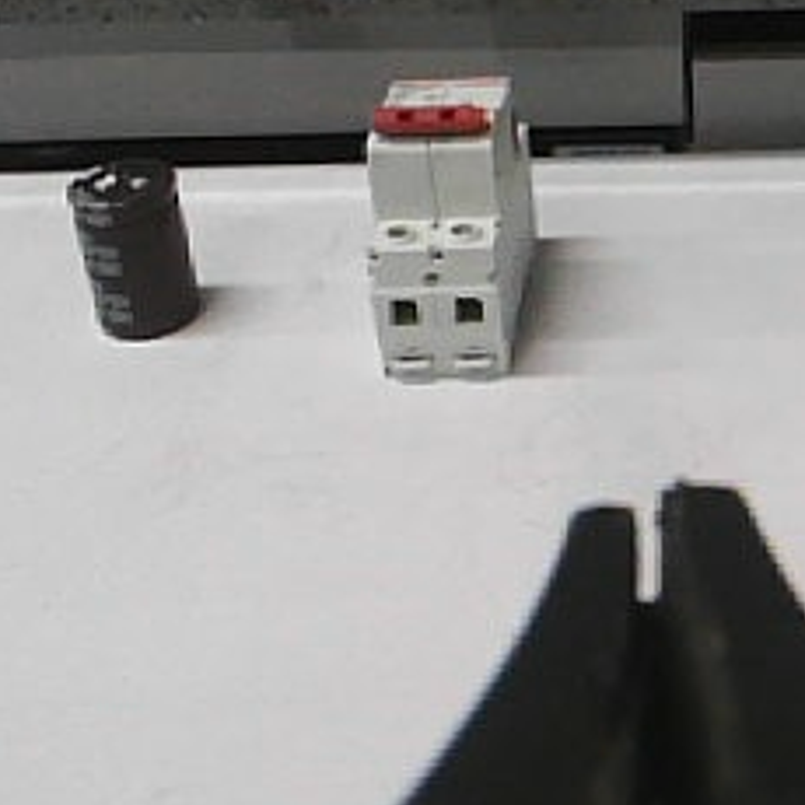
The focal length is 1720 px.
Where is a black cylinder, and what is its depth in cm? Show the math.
Location: (120, 201)
Edges: (115, 162), (156, 336)
Size in pixels = sqrt((156 - 115)^2 + (336 - 162)^2) = 179 px
True size ≈ 5.2 cm
Distance from the camera = focal length * true size / size in pixels = 1720 * 5.2 / 179 = 50.0 cm
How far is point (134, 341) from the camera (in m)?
0.505
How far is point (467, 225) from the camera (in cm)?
46.8
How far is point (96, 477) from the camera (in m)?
0.446
